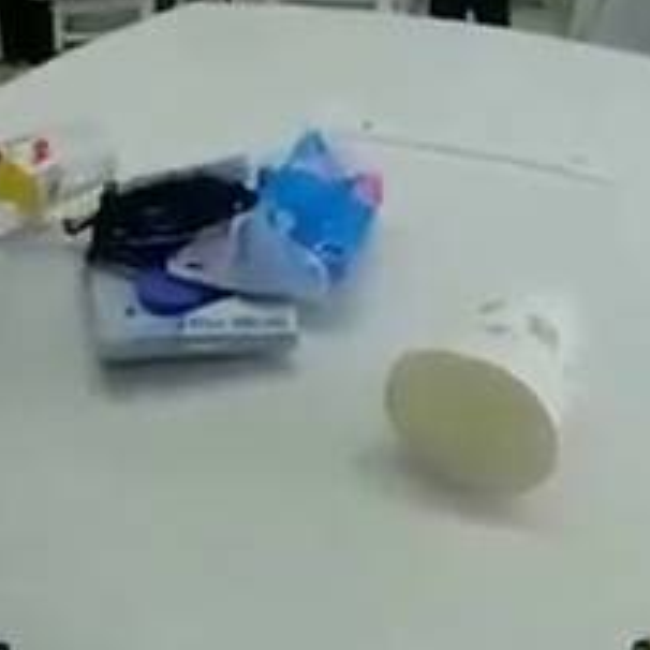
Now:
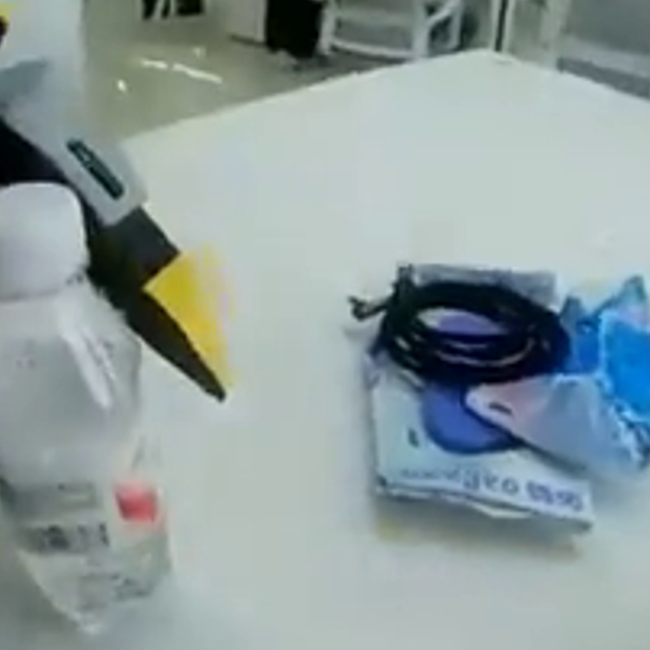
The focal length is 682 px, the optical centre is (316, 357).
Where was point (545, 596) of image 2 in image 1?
[269, 404]
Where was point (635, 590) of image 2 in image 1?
[357, 381]
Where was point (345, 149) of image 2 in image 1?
[60, 115]
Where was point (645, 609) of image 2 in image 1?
[370, 394]
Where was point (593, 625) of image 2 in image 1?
[321, 417]
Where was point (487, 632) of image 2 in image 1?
[219, 444]
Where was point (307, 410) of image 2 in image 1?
[37, 319]
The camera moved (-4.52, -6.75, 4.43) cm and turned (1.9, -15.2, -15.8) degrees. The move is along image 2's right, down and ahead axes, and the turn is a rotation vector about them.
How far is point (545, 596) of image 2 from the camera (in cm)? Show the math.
In image 1: (269, 404)
Lens distortion: too large to triangulate
Depth ≈ 27.6 cm
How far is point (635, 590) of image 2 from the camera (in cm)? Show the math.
In image 1: (357, 381)
Lens distortion: too large to triangulate
Depth ≈ 27.8 cm
